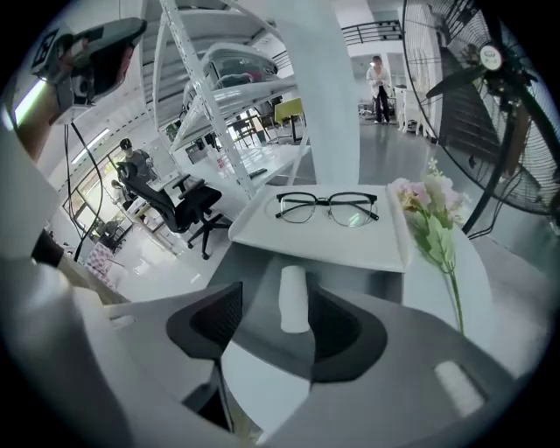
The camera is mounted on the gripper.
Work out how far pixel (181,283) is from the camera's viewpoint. From the lens, pixel (181,283) is about 1.23 meters away.
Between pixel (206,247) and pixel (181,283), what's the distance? Pixel (206,247) and pixel (181,283) sit about 0.53 meters from each other.
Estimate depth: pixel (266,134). The distance from the camera to pixel (266,134) comes out to 3.29 meters.
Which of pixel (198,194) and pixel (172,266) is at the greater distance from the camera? Comparing pixel (172,266) and pixel (198,194), the more distant object is pixel (172,266).
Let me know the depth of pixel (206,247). Along the camera's viewing axis, pixel (206,247) is 1.47 meters out.
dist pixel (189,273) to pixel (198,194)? Pixel (189,273) and pixel (198,194) are 0.91 meters apart.
